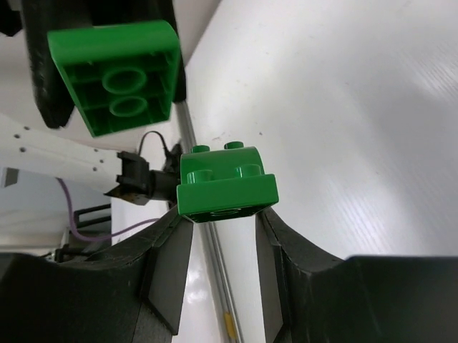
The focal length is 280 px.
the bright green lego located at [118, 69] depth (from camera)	8 cm
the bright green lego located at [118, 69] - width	3 cm
